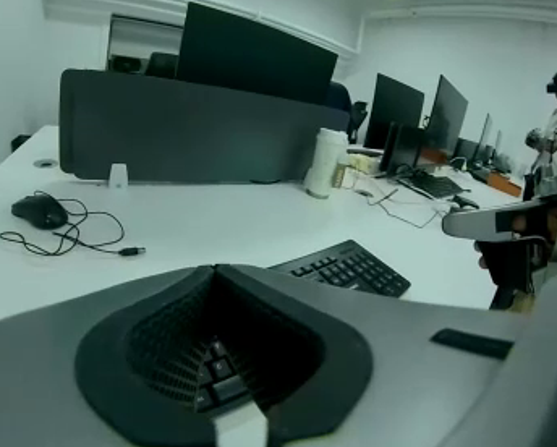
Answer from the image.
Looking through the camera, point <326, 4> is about 124.0 inches away.
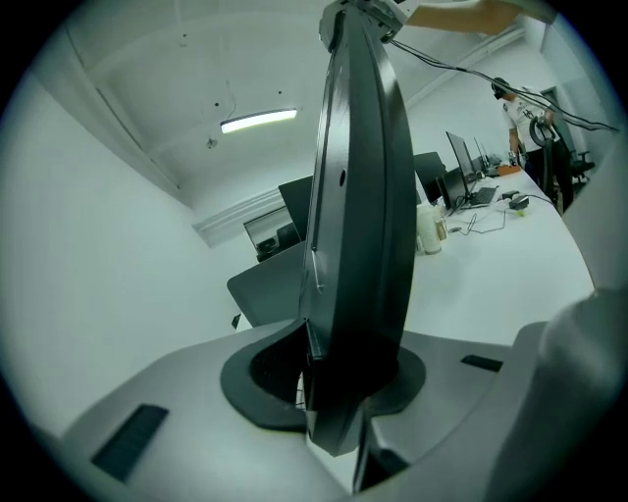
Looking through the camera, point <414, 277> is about 16.8 inches away.
